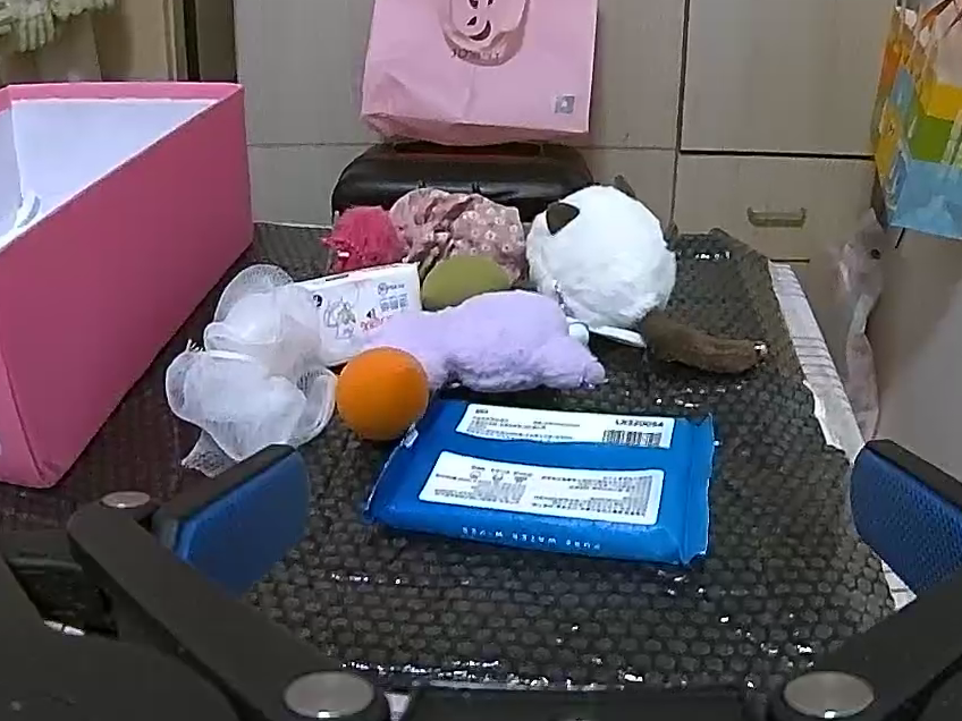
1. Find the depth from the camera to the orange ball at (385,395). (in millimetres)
347 millimetres
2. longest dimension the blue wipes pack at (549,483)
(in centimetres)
12.9 centimetres
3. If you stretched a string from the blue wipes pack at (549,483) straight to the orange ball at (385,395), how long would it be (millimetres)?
80 millimetres
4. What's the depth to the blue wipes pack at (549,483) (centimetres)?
32.3 centimetres
